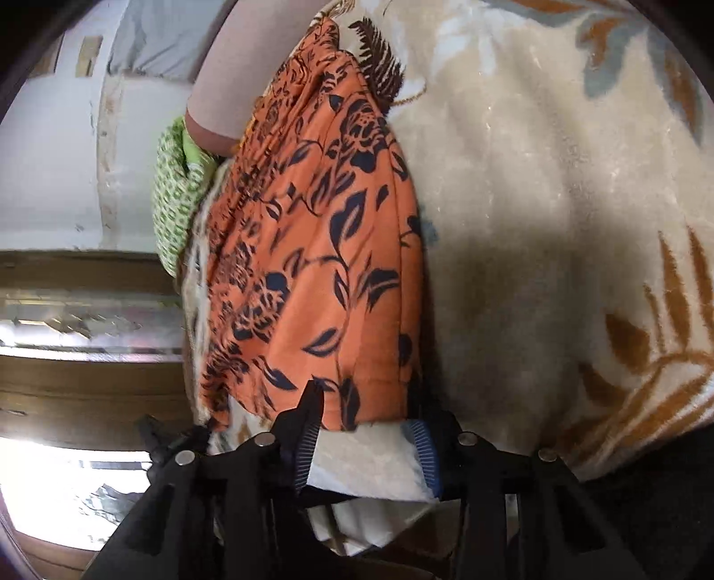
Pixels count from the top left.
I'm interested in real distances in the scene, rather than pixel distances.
Query: what is distance between point (x=251, y=132) and point (x=299, y=370)
Round it.
Result: It comes to 43 cm.
Query: Which one is closer to the lens, point (x=486, y=185) or point (x=299, y=370), in this image?
Result: Point (x=486, y=185), it seems.
Query: How far does point (x=530, y=132) sit from point (x=229, y=308)? Round it.
Result: Around 37 cm.
Query: What depth would a depth sensor at the camera report for point (x=229, y=308)? Round it.
Result: Depth: 34 cm.
Query: For point (x=176, y=244) and point (x=472, y=357), which is farther from the camera?
Result: Point (x=176, y=244) lies farther out.
